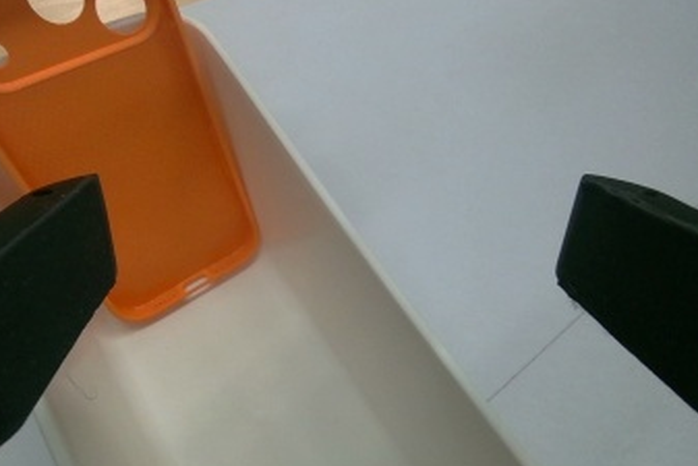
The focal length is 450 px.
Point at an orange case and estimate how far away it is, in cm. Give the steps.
Position in the image: (94, 104)
Opposite edges: (2, 163), (182, 33)
Span in pixels = √((182 - 2)² + (163 - 33)²) = 222 px
Actual span ≈ 7.6 cm
Distance from the camera = focal length × actual span / span in pixels = 450 × 7.6 / 222 = 15.4 cm
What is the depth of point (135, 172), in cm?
17.7
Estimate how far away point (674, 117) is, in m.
0.30
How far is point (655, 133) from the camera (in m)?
0.29
